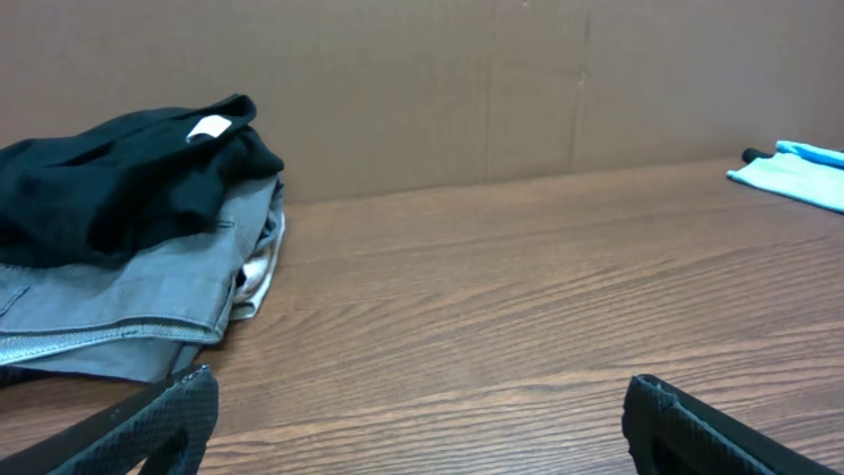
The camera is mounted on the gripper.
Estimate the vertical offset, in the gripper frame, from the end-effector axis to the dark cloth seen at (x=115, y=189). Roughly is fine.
31 millimetres down
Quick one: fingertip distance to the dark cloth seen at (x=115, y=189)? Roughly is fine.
312 millimetres
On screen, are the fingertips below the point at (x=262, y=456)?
no
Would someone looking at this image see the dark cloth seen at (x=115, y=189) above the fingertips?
yes
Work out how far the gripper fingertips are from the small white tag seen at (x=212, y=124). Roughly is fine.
344 millimetres
